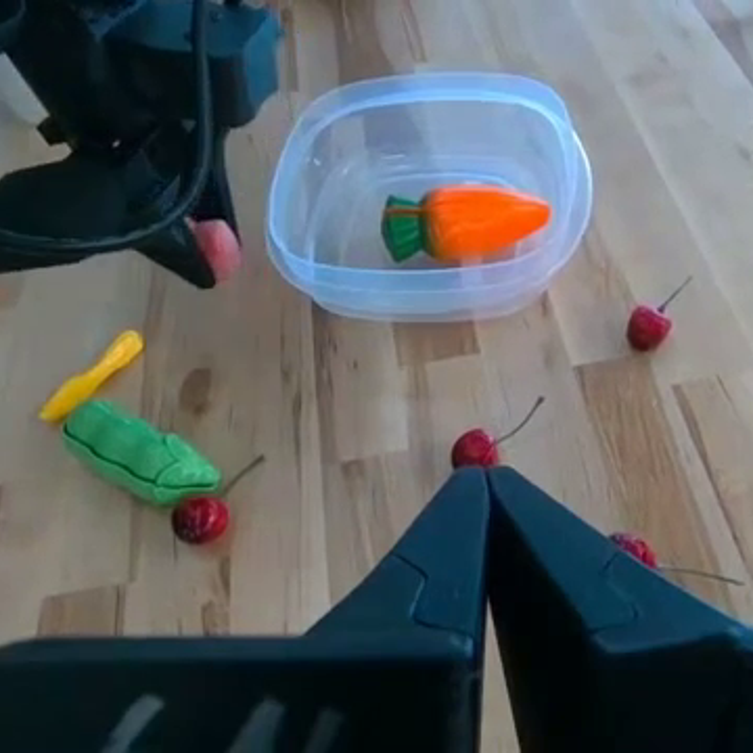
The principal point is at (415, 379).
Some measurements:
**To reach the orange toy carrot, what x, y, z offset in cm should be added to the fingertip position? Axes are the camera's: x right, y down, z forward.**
[1.4, -10.8, 26.9]

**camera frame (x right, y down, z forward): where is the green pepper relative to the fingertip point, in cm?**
[-14.5, 1.5, 20.8]

